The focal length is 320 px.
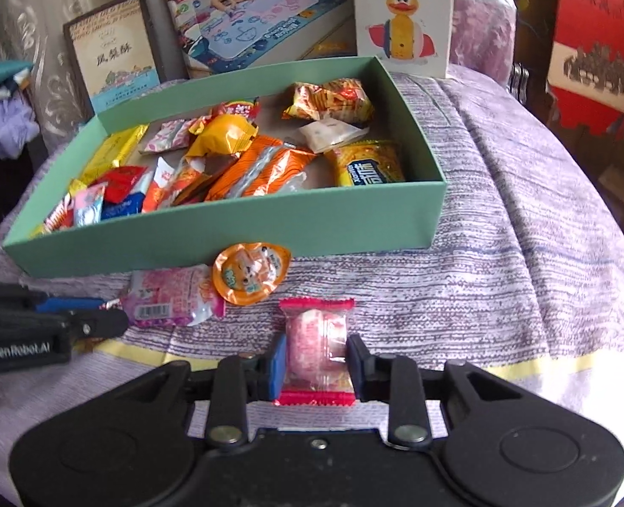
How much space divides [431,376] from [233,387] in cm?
5.9

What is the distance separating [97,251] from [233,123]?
16.0 centimetres

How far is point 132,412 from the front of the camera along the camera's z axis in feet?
0.18

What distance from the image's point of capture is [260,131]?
314 millimetres

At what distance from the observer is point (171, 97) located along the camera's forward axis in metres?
0.33

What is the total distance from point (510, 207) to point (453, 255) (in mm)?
81

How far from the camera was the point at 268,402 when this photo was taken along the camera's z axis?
14.9 cm

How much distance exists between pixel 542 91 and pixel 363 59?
639 mm

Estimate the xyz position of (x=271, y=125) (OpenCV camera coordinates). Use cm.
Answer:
(-4.3, -13.7, 31.9)

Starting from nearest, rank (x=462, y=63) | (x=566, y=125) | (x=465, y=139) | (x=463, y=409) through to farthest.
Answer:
(x=463, y=409), (x=465, y=139), (x=462, y=63), (x=566, y=125)

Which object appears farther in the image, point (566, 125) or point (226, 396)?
point (566, 125)

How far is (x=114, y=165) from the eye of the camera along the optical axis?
29.5 cm

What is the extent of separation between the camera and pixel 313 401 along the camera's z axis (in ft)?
0.43

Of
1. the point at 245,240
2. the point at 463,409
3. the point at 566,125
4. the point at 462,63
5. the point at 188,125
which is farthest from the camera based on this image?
the point at 566,125

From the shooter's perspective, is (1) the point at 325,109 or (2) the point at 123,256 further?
(1) the point at 325,109

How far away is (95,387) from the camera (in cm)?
16.1

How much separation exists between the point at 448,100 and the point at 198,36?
1.383ft

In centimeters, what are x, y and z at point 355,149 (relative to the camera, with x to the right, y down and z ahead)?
(3.4, -8.3, 24.3)

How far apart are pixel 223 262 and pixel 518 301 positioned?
19.0 centimetres

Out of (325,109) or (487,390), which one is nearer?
(487,390)

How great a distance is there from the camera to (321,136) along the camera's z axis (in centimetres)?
25.5

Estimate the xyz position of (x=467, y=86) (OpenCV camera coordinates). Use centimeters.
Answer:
(23.3, -25.5, 38.7)

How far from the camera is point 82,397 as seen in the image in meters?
0.16
